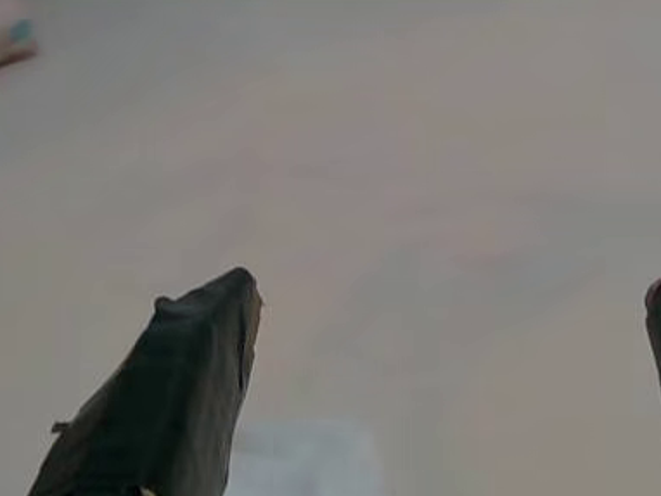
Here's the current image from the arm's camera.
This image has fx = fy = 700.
How much more remote from the camera is the spot at pixel (121, 4) than the spot at pixel (383, 305)?
531 mm
What's the camera depth reading for the spot at pixel (450, 173)?
431 mm
Please determine whether the spot at pixel (128, 448) is closer to the camera than the spot at pixel (391, 237). Reply YES or NO.
YES
